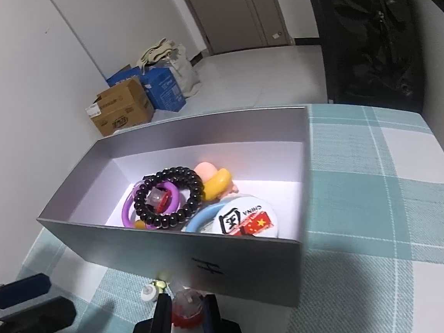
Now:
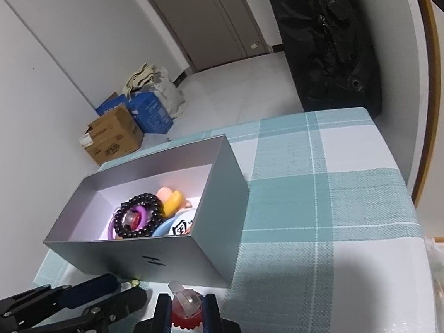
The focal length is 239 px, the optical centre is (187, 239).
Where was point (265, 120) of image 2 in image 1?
[317, 106]
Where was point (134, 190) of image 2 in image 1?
[160, 162]
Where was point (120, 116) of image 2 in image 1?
[132, 89]
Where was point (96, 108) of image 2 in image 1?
[106, 79]
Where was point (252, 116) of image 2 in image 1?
[270, 104]
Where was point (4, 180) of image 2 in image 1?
[3, 146]
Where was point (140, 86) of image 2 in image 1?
[156, 61]
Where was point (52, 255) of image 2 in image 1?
[46, 236]
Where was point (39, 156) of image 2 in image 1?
[42, 123]
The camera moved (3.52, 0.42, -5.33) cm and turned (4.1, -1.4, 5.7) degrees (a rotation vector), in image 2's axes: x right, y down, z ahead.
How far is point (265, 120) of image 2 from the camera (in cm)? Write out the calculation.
Same point in image 1: (317, 106)
Lens distortion: too large to triangulate
Estimated depth: about 26.6 cm
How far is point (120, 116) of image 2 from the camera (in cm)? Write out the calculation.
Same point in image 1: (132, 89)
Lens distortion: too large to triangulate
Estimated depth: about 101.9 cm
